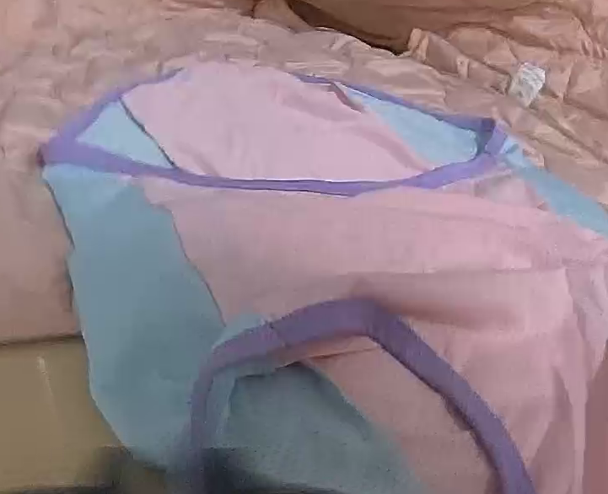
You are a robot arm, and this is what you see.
**Quick one: depth of the spot at pixel (249,99)?**
~438 millimeters.

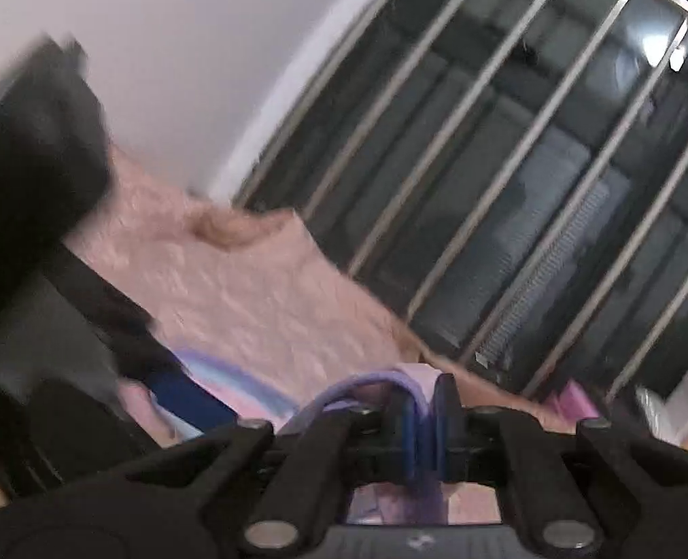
**Quick one: depth of the spot at pixel (286,291)?**
~816 millimeters.

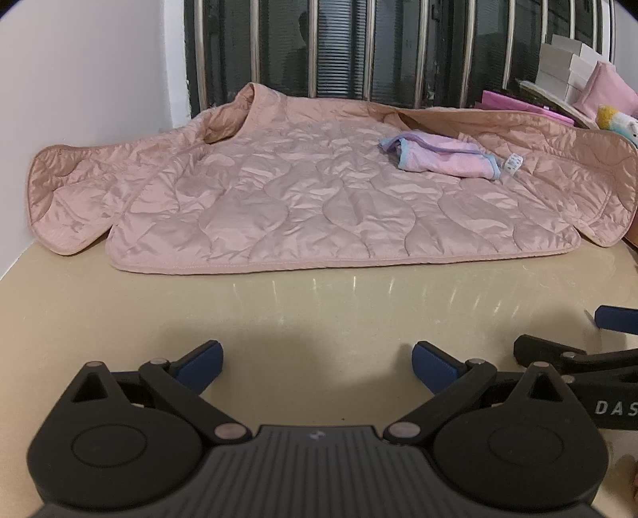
**Quick one: depth of the spot at pixel (295,275)?**
~213 millimeters.

